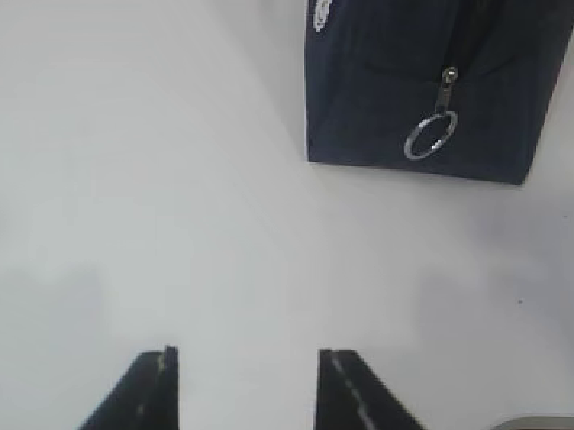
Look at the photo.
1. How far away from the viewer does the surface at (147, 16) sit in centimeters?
39.5
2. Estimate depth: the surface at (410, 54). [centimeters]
26.4
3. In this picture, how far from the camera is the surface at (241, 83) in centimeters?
37.0
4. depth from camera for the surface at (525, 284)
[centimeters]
31.7
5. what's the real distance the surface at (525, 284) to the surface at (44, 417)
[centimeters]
20.7
